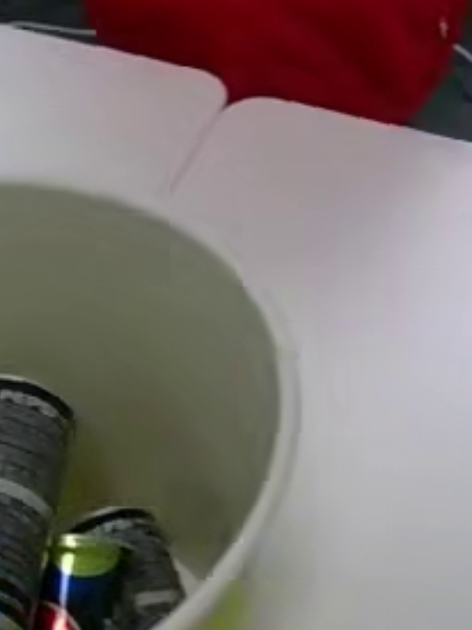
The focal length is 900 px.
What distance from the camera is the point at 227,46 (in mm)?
805

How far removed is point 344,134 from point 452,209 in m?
0.118

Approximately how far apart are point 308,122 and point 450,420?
0.310m

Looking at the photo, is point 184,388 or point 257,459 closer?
point 257,459

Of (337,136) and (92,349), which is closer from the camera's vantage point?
(92,349)

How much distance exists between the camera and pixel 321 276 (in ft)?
2.060

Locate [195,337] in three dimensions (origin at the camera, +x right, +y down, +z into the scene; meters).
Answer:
(-0.015, 0.009, 0.355)

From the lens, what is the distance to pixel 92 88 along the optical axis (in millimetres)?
781

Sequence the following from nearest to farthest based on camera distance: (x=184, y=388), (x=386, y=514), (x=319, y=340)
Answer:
(x=184, y=388), (x=386, y=514), (x=319, y=340)

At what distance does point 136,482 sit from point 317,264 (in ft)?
0.817

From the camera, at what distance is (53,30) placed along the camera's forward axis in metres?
2.453

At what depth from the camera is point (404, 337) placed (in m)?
0.588

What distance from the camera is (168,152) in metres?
0.721

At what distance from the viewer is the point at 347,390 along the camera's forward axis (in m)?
0.560

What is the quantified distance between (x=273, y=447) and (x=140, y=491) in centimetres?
19.4

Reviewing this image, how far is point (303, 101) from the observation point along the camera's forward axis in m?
0.837

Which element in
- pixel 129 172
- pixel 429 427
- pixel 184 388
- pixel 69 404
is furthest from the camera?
pixel 129 172

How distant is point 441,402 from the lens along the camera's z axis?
0.551 meters

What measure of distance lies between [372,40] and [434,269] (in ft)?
0.901

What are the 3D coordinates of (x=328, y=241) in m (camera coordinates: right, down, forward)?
(0.068, -0.053, 0.651)

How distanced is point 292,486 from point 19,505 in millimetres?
194

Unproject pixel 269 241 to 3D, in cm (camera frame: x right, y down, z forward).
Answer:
(2.5, -5.2, 65.2)

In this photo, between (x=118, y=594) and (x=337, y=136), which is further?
(x=337, y=136)
